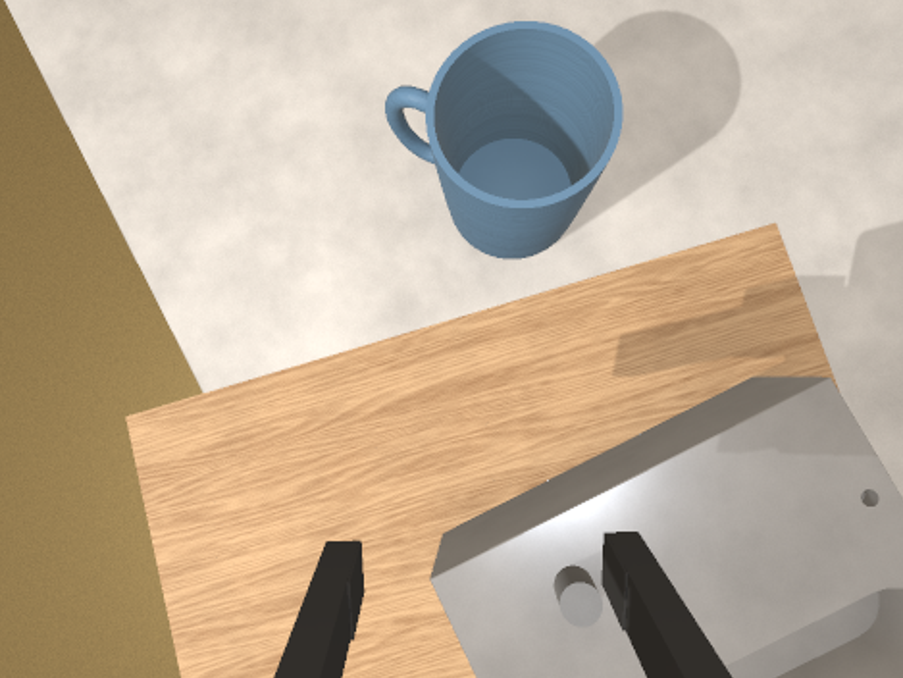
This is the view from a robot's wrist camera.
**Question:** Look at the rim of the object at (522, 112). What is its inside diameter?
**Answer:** 80 mm

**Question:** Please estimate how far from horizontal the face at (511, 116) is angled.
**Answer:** 89°

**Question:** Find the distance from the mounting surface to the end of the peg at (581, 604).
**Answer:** 19 mm

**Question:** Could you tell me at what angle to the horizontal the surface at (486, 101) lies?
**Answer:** 89°

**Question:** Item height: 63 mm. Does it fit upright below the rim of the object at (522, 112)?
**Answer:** yes

